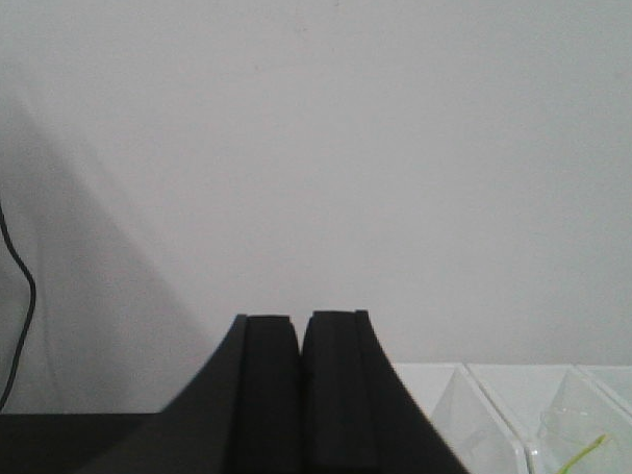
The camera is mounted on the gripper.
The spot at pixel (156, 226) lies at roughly 0.741 m from the camera.
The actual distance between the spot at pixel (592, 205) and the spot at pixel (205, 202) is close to 0.567 m.
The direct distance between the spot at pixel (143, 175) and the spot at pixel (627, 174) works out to 0.699 m.
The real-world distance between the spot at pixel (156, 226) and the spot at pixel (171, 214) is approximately 0.028 m.
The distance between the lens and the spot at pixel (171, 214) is 0.738 m.
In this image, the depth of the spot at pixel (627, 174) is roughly 0.771 m.
